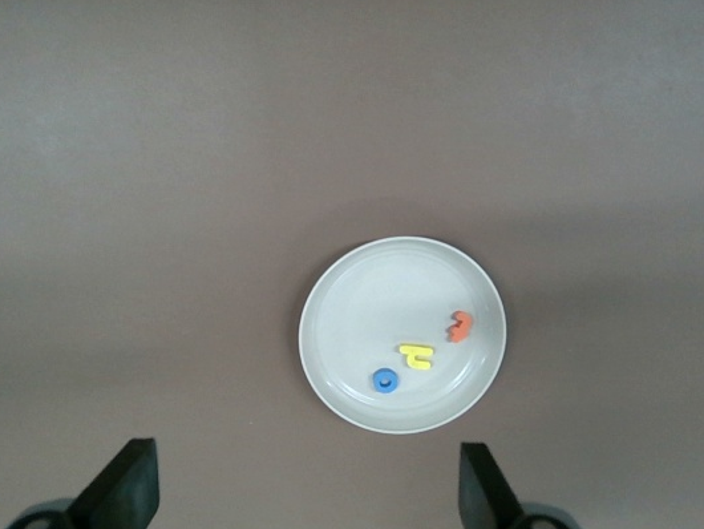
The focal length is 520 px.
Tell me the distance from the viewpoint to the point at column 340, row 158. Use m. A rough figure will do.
Looks like 0.48 m.
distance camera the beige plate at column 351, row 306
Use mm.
Looks like 503 mm.
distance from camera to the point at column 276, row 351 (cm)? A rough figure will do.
Roughly 51 cm from the viewpoint.
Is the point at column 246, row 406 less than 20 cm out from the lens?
No
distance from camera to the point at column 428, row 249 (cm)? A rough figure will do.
I'd say 48 cm.
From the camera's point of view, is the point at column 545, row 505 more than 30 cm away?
Yes
